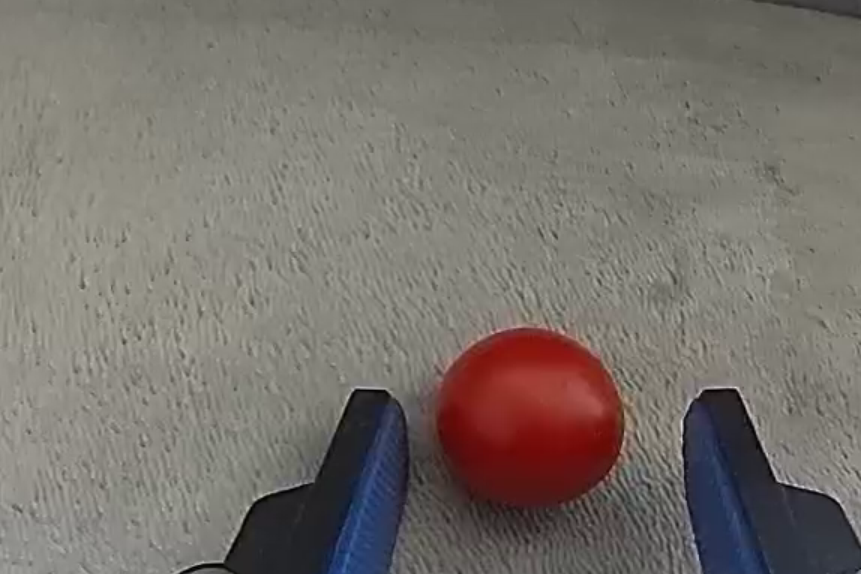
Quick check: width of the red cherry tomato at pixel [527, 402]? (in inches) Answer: 1.0 inches
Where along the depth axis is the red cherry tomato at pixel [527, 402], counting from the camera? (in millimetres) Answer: 116 millimetres
